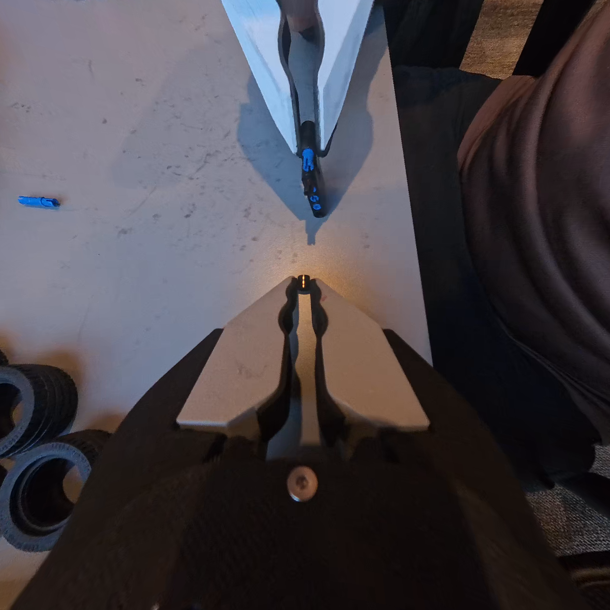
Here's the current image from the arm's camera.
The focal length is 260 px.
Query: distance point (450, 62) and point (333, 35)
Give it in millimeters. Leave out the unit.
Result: 951
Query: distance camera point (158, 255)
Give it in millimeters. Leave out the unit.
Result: 161
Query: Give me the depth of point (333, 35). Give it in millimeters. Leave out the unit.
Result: 105
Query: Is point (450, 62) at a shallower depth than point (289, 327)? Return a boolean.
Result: false
